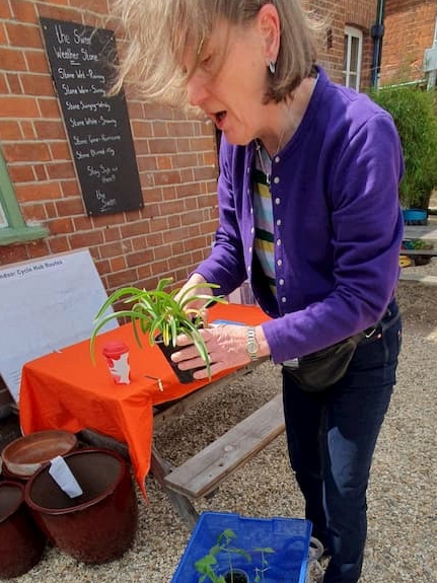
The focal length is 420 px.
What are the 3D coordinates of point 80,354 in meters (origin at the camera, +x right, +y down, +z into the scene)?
(-0.73, 0.34, 2.27)

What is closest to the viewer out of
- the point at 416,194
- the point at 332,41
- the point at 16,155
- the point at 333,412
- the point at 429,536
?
the point at 333,412

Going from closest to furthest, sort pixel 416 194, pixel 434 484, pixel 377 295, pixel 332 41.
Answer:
pixel 377 295, pixel 434 484, pixel 332 41, pixel 416 194

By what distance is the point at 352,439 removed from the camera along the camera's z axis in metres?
1.25

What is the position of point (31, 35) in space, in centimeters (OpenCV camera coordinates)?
(-109, -148, 273)

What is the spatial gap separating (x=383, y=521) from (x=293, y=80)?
209 centimetres

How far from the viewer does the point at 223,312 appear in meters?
2.71

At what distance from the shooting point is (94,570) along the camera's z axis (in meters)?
1.96

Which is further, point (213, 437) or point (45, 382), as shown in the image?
point (213, 437)

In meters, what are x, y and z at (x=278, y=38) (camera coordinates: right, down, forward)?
(0.14, -0.55, 0.98)

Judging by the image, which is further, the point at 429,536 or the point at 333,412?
the point at 429,536

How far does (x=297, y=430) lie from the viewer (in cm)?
153

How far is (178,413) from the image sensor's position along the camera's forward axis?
227 centimetres

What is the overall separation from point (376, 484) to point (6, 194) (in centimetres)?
282

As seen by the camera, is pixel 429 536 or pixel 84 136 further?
pixel 84 136

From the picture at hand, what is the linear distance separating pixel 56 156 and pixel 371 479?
284 centimetres

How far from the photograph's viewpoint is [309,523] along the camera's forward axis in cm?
155

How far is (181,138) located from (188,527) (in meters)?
2.96

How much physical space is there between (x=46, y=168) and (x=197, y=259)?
1.49 metres

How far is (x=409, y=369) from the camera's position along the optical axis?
3.57 m

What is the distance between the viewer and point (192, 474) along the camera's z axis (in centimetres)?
201

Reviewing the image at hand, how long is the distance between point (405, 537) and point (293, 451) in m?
0.91

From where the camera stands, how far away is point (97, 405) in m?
1.86
